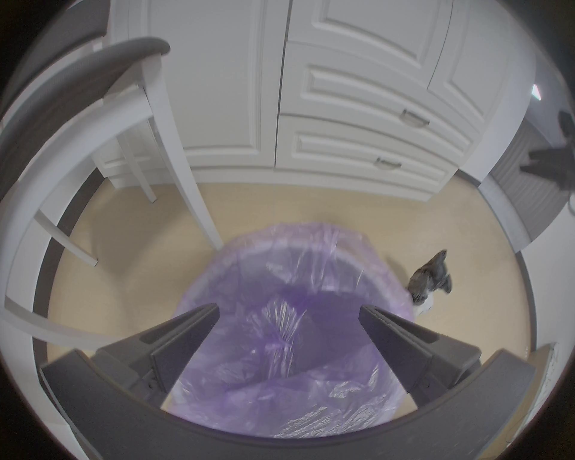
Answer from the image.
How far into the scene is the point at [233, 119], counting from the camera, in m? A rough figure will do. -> 0.36 m.
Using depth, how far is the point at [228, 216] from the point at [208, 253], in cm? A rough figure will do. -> 14 cm.
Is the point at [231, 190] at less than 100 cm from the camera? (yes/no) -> Yes.
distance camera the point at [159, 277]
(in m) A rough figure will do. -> 0.34 m.
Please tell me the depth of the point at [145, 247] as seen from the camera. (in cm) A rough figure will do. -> 38 cm.
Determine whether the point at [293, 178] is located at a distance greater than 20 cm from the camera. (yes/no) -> Yes.
